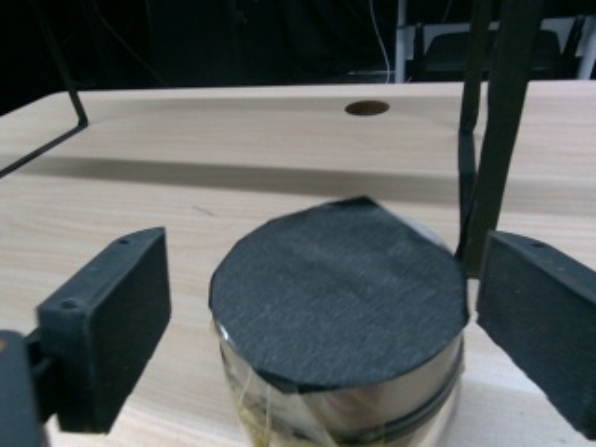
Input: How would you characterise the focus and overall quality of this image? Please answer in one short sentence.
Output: The image is somewhat soft and grainy, with limited fine detail.
Input: Could you check if the surface at (274, 30) is closer to the camera than 90 cm? True or false?
Output: False
Input: Using depth, how far is the surface at (237, 287) from the black-topped metal lid at (338, 298)? In centimetres, please.
Output: Approximately 2.2 cm.
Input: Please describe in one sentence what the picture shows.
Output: The picture shows a round container with a dark, flat top standing on a light wood-grain table between the two dark jaws of a gripper, with a dark background beyond the table.
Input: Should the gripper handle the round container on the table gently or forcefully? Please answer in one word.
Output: Gently.
Input: Compute the depth of the black-topped metal lid at (338, 298) in camera coordinates. In centimetres, please.
Output: I'd say 8.3 cm.
